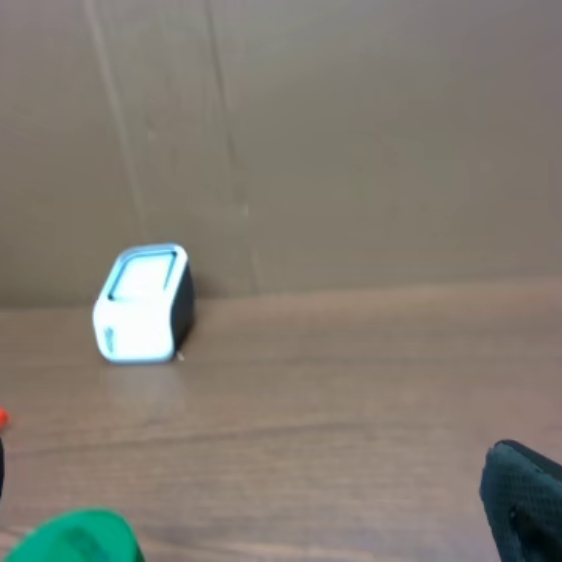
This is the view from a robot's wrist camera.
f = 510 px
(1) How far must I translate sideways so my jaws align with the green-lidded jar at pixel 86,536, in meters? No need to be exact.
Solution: That's 0.07 m left.
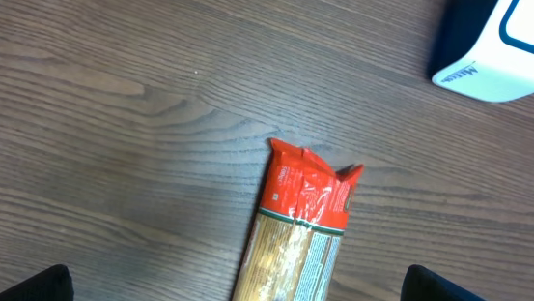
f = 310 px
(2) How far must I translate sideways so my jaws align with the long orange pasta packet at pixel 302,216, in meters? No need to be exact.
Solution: That's 0.06 m right.
